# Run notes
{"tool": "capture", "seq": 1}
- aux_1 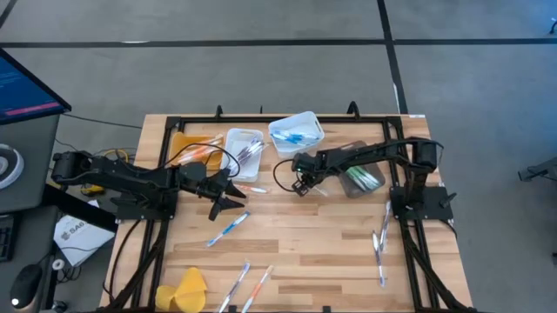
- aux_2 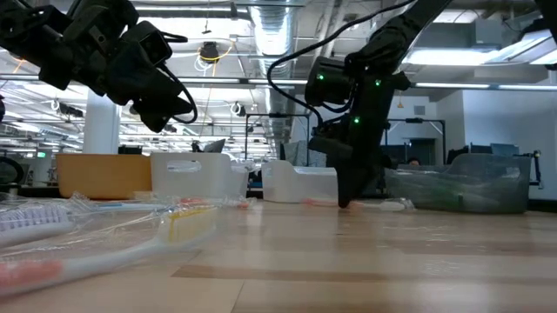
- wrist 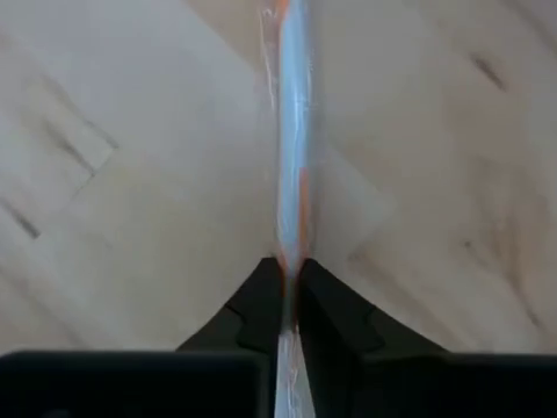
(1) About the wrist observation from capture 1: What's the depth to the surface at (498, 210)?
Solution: 9.6 cm
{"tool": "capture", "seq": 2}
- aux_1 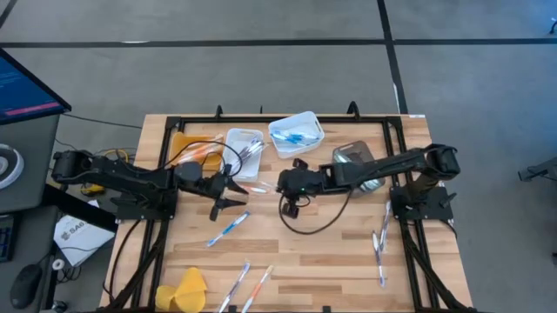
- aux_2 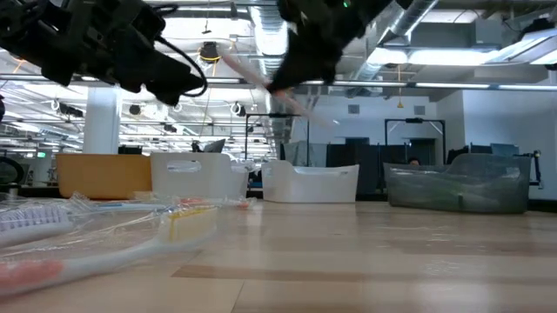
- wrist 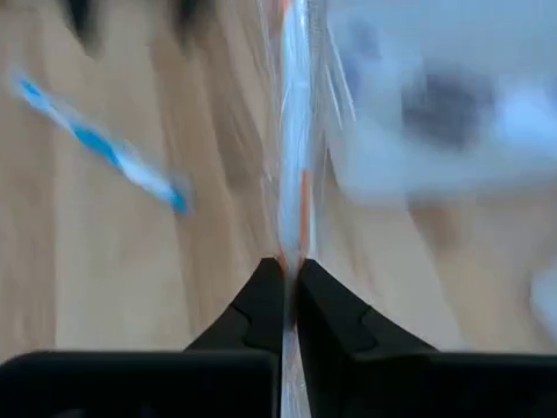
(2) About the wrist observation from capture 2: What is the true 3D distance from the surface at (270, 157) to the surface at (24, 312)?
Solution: 20.9 cm
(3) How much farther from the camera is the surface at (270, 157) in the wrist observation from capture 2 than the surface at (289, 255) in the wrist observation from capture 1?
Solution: 21.2 cm
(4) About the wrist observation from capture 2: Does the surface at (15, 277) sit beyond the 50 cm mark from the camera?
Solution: No
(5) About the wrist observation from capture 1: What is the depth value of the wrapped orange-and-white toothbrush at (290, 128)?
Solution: 9.2 cm
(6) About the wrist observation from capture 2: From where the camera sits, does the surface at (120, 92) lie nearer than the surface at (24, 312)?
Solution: No
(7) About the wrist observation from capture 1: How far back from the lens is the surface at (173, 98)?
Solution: 9.1 cm
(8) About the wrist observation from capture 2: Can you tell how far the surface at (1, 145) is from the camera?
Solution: 29.2 cm
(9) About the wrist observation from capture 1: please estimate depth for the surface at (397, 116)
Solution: 9.2 cm
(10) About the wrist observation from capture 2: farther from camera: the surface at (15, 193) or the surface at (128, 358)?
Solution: The surface at (15, 193)
